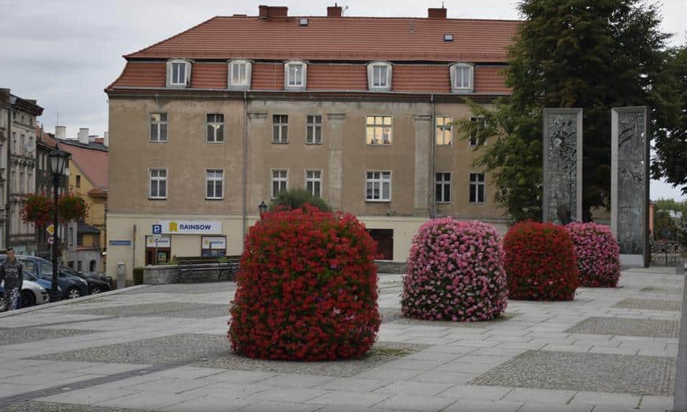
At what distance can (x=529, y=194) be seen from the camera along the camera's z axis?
42.5 metres

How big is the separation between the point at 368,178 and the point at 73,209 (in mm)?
23203

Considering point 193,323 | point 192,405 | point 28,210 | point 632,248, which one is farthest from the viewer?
point 28,210

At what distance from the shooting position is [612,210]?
1353 inches

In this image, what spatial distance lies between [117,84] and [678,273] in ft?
101

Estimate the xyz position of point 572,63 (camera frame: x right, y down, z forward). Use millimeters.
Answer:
(9877, -6149, 40669)

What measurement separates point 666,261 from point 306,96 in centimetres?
2343

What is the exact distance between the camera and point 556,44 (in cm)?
3985

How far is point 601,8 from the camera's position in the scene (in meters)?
40.1

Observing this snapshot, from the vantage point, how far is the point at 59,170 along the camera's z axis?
26.1 m

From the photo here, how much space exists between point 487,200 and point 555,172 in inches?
696

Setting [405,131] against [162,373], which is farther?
[405,131]

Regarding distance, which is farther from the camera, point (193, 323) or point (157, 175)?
point (157, 175)

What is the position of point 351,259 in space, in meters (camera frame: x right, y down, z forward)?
(0.10, 0.60, 10.63)

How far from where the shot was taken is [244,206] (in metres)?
52.0

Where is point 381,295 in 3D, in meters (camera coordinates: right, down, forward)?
(0.94, 2.19, 23.22)

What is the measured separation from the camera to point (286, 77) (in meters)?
52.0

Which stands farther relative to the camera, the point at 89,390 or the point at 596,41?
the point at 596,41

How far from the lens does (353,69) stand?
5237cm

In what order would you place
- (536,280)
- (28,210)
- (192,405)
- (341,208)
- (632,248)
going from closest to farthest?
(192,405)
(536,280)
(632,248)
(341,208)
(28,210)

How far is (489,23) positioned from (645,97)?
17.4 metres

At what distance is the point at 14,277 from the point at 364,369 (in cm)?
1550

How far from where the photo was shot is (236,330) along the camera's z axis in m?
10.8
